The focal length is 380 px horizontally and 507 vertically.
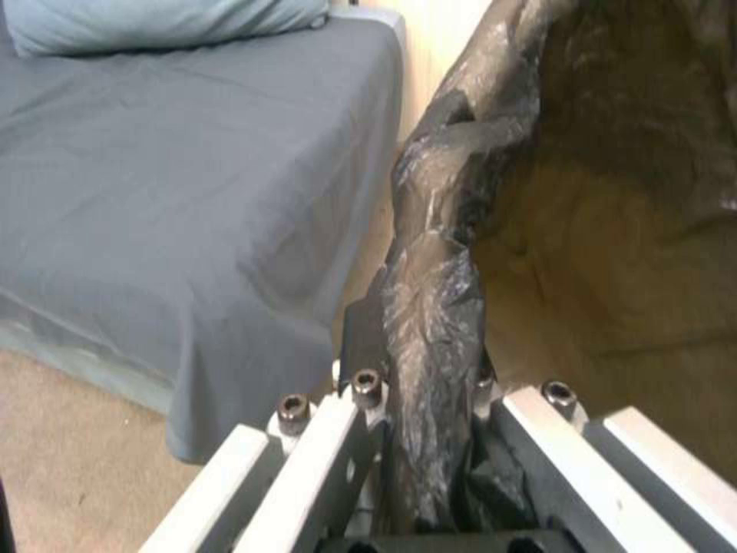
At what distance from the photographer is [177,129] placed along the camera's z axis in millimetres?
543

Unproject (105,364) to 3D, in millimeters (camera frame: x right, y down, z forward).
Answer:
(-411, 97, 590)

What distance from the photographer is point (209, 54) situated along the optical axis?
729 millimetres

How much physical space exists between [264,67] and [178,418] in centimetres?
49.8

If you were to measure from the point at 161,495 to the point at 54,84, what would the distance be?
581 millimetres

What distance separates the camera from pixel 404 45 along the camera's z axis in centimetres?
90.2

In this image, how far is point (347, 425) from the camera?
8.8 cm

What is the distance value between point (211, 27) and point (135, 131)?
289 millimetres

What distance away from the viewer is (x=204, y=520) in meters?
0.072

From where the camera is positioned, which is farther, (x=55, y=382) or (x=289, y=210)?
(x=55, y=382)

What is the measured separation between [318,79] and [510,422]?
0.626 metres

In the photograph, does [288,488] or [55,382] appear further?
[55,382]

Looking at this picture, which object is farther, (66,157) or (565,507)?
(66,157)

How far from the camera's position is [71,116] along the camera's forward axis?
58.8cm

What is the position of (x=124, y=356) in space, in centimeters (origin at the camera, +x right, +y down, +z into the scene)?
(-26.6, 6.1, 41.3)

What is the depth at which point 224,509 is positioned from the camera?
0.075 meters

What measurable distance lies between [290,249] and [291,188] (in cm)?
5.8

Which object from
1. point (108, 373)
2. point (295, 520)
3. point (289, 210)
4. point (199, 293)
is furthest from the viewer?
point (108, 373)

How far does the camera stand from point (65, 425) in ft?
2.058

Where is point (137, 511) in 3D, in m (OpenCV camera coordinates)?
(-0.330, 0.248, 0.539)

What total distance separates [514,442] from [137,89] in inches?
29.75

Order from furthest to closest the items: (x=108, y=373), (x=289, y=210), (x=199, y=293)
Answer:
(x=108, y=373) → (x=289, y=210) → (x=199, y=293)

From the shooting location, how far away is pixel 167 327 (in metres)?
0.367
